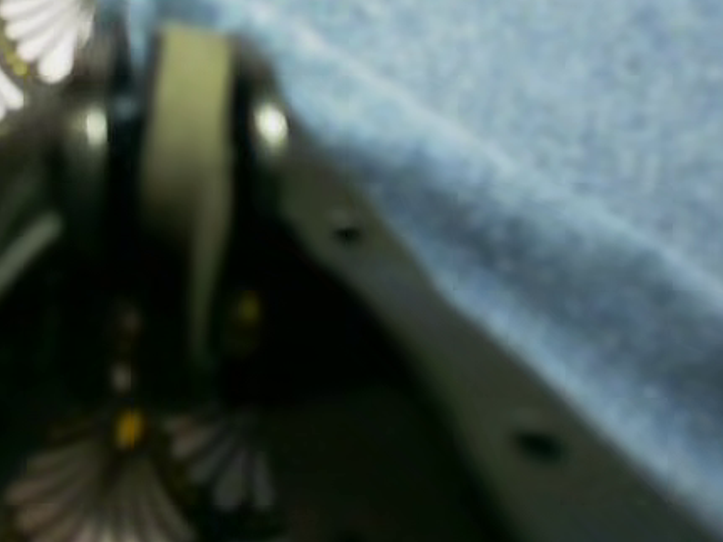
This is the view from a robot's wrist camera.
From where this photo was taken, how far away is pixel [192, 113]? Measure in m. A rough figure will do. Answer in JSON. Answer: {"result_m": 0.10}
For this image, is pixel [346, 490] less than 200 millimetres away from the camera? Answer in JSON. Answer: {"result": true}
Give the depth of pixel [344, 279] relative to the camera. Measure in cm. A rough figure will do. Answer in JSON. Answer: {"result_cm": 8}
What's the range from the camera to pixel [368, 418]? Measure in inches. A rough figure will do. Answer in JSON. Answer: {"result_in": 3}
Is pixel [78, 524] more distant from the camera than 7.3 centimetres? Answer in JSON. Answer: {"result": true}
